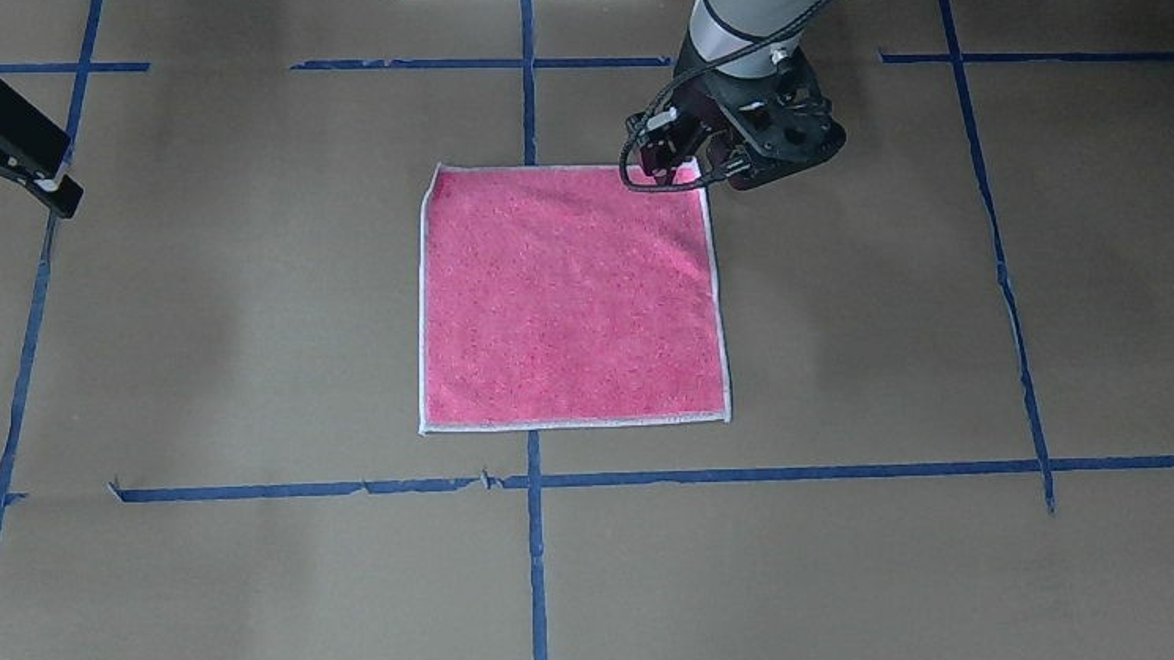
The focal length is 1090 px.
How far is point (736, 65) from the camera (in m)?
0.725
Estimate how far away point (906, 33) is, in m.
1.025
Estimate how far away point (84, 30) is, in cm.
98.9
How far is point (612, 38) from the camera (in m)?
1.013
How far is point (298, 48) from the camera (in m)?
0.991
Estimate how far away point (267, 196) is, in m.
0.924
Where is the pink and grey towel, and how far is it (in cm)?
(550, 296), 89.4 cm
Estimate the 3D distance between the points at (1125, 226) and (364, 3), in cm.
71.9
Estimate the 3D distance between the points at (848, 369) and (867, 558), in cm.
15.7
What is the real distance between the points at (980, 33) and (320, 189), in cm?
63.0
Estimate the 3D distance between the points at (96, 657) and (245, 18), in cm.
57.7
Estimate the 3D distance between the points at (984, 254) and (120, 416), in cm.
71.9
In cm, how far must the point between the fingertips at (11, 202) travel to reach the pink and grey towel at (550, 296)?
39.4
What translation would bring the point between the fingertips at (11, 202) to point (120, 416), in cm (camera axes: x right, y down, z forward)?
-1.3, 14.2, 17.7
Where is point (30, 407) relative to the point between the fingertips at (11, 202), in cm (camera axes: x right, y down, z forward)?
-8.3, 13.4, 17.8
